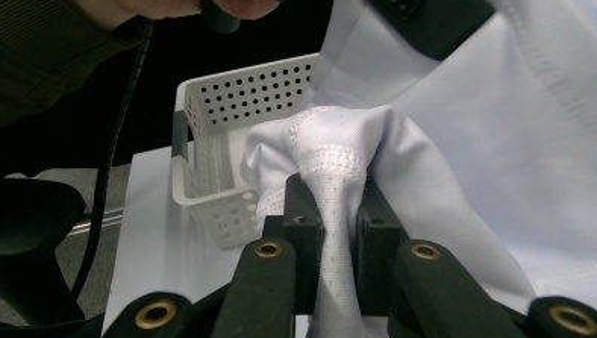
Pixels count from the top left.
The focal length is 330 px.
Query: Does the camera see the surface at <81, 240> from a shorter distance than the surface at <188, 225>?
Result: No
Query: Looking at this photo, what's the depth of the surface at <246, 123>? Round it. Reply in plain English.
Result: 45 cm.
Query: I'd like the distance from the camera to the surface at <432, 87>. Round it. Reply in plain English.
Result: The camera is 12 cm from the surface at <432, 87>.
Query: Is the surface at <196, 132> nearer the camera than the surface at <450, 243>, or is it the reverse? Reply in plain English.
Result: Pretty sure it's the surface at <450, 243>.
